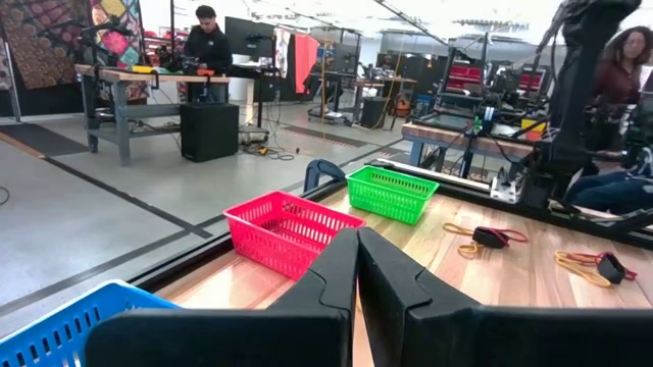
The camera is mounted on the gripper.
Measured from the fingertips, the blue basket at <61, 326> is 9.8 inches away.
